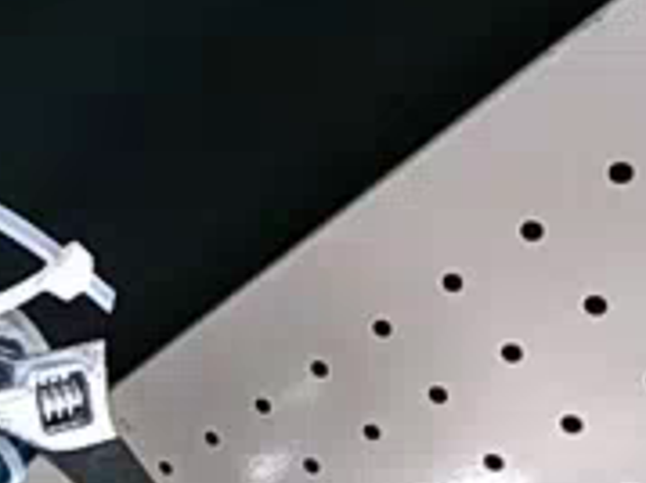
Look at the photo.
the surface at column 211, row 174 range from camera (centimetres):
30
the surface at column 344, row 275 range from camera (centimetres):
27
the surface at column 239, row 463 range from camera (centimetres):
31
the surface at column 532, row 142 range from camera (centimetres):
25
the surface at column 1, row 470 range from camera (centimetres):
19
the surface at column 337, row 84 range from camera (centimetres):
28
